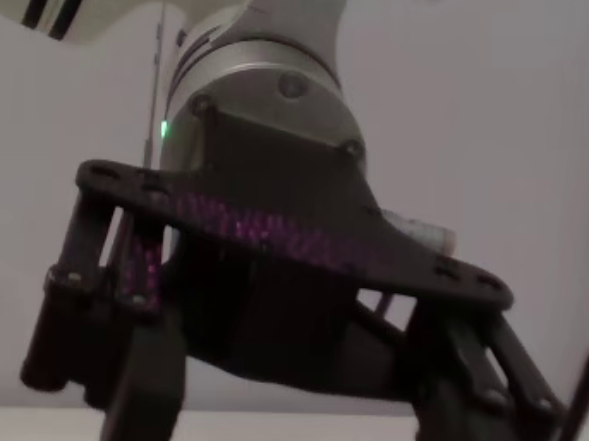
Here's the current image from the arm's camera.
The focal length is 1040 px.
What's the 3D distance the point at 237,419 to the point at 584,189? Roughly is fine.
0.32 meters.
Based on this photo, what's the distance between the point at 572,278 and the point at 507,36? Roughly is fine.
0.20 meters.
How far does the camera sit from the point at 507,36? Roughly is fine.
0.76 meters.
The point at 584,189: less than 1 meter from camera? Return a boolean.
True
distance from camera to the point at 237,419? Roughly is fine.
0.77 meters.
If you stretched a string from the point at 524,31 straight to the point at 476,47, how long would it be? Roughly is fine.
0.04 meters.
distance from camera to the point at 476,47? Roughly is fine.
0.76 meters.
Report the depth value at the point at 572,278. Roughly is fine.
0.81 meters.
